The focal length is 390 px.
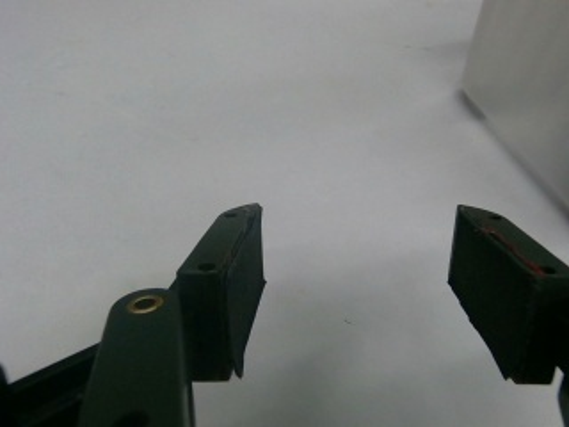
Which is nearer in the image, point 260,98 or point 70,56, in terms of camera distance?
point 260,98

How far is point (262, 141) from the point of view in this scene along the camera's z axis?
195 mm

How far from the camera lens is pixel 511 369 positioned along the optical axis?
0.073 meters

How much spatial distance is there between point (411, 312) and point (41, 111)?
0.673ft

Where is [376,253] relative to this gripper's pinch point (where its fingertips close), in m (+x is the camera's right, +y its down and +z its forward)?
(0.017, 0.009, 0.042)

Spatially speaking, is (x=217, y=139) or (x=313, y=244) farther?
(x=217, y=139)

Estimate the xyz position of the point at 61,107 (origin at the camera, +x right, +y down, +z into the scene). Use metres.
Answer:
(-0.115, -0.055, 0.211)

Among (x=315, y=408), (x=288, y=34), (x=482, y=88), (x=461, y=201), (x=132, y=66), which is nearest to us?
(x=315, y=408)

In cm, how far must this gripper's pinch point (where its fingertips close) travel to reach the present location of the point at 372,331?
4.2

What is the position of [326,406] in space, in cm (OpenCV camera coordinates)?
(1.3, 6.1, 12.0)

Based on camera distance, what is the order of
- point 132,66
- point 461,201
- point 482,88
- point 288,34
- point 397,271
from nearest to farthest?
point 397,271, point 461,201, point 482,88, point 132,66, point 288,34

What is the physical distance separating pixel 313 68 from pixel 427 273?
0.147 m

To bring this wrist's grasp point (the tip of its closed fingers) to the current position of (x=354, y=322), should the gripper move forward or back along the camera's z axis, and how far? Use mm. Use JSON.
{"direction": "forward", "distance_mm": 24}

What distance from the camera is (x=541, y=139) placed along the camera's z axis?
0.164 metres

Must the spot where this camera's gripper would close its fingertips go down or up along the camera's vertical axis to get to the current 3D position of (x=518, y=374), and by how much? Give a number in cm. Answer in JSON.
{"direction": "down", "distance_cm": 2.4}

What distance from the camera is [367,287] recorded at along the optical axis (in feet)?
0.474

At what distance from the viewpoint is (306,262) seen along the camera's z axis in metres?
0.152

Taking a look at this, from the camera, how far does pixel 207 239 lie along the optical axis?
0.085 meters

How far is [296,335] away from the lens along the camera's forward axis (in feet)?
0.441

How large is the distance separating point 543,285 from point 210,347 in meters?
0.062

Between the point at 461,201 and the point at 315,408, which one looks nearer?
the point at 315,408

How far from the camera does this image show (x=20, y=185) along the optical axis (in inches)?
7.02

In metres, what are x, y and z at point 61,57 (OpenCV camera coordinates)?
(-0.131, -0.092, 0.239)

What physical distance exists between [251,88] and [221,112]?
0.027 metres

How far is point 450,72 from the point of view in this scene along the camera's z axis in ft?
0.770

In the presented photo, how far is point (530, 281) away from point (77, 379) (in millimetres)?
81

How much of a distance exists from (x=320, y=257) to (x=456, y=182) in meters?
0.078
